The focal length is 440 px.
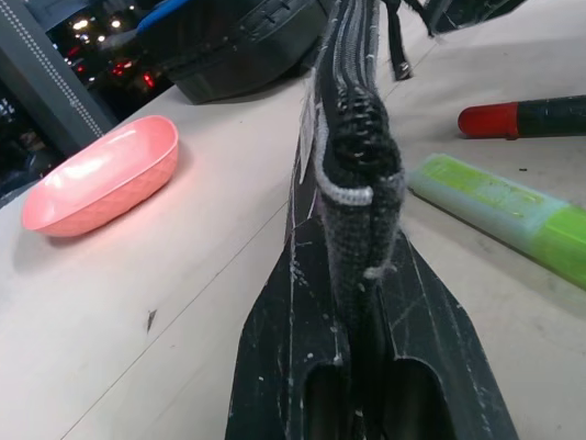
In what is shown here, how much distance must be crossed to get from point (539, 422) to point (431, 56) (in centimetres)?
29.7

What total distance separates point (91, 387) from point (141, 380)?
3.0 centimetres

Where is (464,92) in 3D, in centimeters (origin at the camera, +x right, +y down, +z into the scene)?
(11.3, -8.4, 28.1)

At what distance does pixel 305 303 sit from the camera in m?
0.064

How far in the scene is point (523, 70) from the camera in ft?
0.890

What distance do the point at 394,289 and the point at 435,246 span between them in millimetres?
135

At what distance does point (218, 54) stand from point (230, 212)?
19.9cm

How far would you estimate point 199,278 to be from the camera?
250 mm

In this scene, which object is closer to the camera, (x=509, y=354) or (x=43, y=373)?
(x=509, y=354)

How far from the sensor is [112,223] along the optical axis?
36.3cm

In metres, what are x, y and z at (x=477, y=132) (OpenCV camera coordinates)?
(0.102, -0.049, 0.237)

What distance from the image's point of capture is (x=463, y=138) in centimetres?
24.5

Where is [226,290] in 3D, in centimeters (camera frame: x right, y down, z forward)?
(-3.5, 3.7, 23.2)

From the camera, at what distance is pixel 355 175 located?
57 millimetres

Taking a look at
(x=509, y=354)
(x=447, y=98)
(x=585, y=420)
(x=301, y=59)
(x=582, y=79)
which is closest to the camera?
(x=585, y=420)

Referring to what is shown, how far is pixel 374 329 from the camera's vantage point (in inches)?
2.46

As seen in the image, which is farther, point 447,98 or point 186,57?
point 186,57

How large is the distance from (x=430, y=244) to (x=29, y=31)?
2.520 feet

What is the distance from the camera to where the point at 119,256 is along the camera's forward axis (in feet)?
1.032

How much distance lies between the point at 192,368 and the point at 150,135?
28.2cm

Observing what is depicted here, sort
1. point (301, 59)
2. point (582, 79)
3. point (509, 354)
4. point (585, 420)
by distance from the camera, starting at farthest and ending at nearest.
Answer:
point (301, 59) → point (582, 79) → point (509, 354) → point (585, 420)

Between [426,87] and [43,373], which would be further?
[426,87]

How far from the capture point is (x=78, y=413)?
207mm
